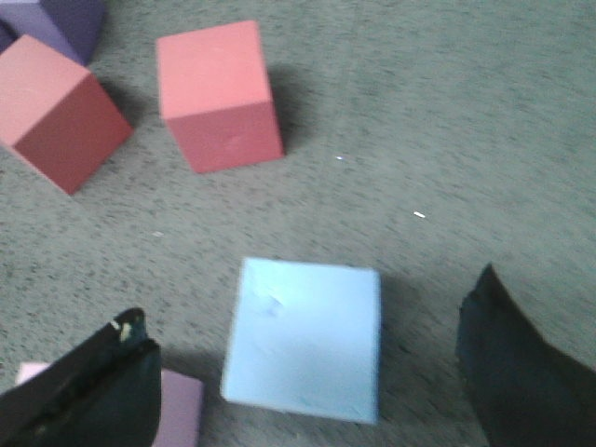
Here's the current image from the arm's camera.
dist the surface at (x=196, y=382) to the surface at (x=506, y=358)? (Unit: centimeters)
18.1 cm

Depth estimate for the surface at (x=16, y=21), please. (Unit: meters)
0.310 m

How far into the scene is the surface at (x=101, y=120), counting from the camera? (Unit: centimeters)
29.4 cm

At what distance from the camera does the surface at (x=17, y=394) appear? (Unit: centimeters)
7.8 cm

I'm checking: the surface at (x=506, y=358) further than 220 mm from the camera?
no

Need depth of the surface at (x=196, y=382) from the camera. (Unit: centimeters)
23.6 cm

